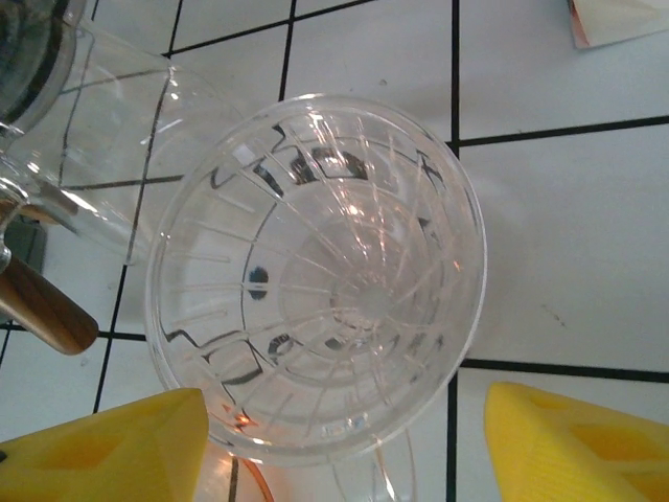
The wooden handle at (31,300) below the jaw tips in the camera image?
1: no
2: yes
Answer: 1
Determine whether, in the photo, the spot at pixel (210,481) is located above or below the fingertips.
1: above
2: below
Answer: 2
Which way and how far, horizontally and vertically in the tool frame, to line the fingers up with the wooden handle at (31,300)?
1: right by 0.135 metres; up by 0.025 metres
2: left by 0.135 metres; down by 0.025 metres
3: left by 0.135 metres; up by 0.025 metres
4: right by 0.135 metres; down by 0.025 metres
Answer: 2
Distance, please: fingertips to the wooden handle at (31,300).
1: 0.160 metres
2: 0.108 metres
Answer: 1
